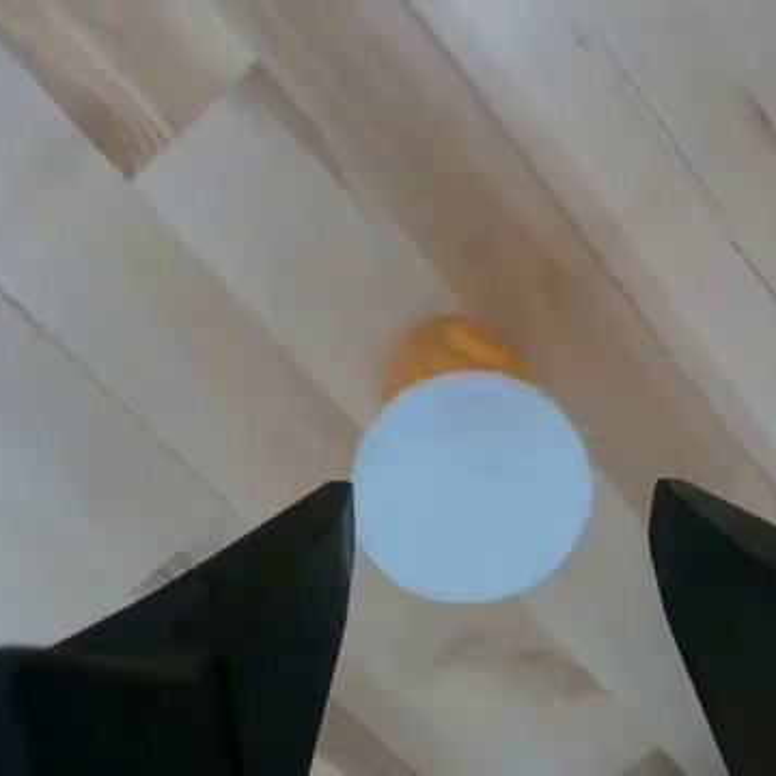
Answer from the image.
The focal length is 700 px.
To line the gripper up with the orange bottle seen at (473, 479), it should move 0.5 centimeters to the left and 0.1 centimeters up.
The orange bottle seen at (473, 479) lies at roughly 11.7 centimeters from the camera.
